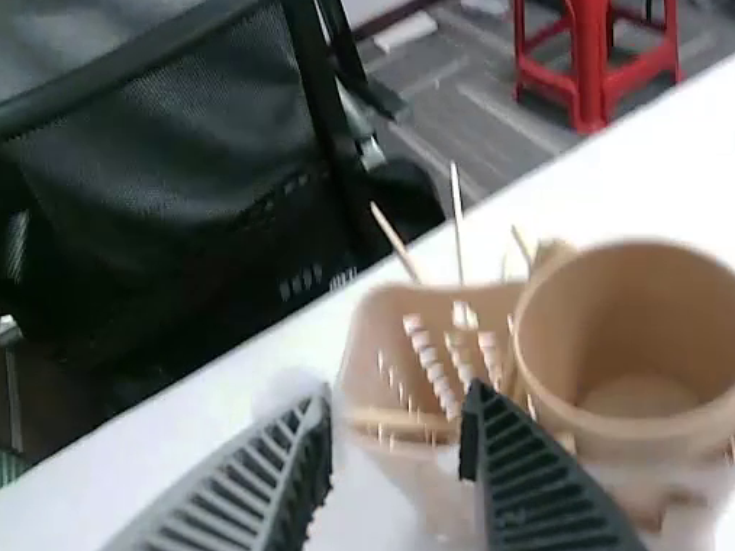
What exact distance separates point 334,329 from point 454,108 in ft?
4.162

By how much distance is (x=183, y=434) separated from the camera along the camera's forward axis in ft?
1.455

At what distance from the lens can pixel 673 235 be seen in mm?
417

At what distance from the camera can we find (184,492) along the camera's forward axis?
0.095 meters

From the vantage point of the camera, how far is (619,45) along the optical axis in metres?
1.554

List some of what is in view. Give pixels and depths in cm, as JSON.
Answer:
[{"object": "cups", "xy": [637, 351], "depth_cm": 25.4}, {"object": "basket", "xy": [405, 366], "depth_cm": 30.2}]

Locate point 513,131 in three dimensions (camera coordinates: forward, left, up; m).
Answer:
(1.521, -0.336, 0.331)

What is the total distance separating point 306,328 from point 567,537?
15.39 inches

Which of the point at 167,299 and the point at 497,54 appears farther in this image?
the point at 497,54

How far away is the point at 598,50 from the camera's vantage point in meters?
1.345

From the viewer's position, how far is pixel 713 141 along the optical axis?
1.500ft

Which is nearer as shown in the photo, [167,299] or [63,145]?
[63,145]

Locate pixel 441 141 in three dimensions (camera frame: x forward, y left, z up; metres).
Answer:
(1.551, -0.174, 0.315)

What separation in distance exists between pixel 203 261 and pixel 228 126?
0.165m

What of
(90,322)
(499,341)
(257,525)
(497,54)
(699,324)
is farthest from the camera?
(497,54)

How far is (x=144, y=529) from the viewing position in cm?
8.8

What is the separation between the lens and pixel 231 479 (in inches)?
3.87

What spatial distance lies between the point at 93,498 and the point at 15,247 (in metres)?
0.321
